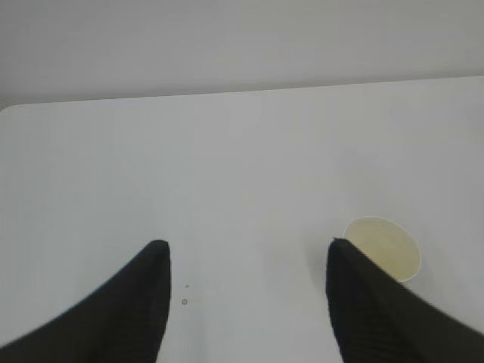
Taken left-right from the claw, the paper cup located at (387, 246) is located 0.145 m right.
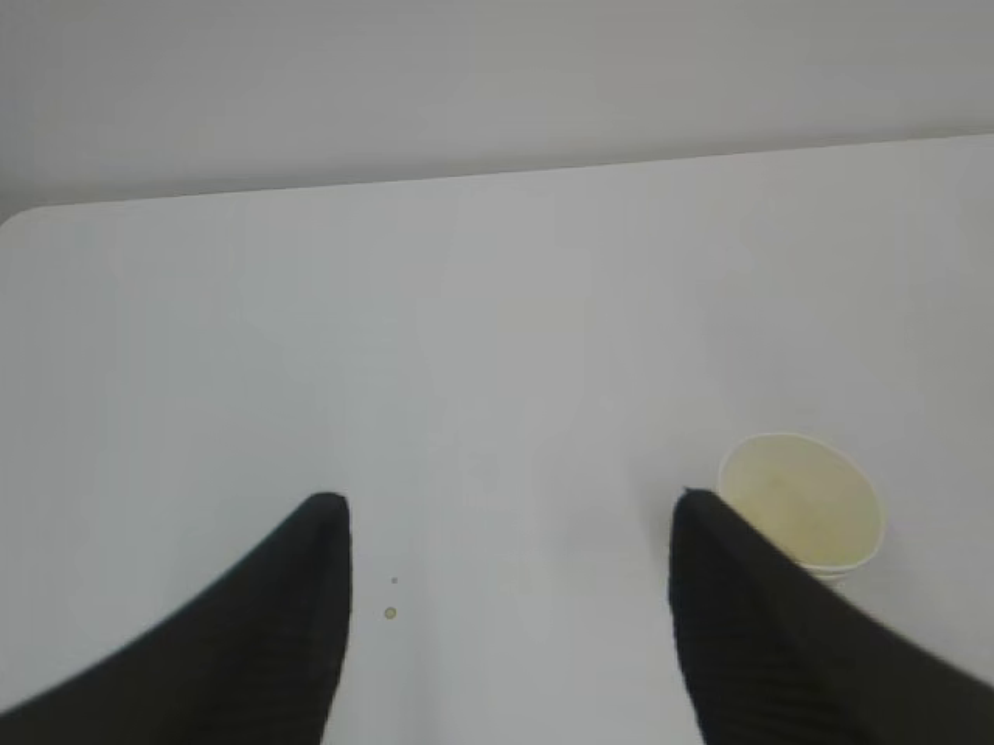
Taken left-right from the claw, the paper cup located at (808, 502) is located 0.150 m right.
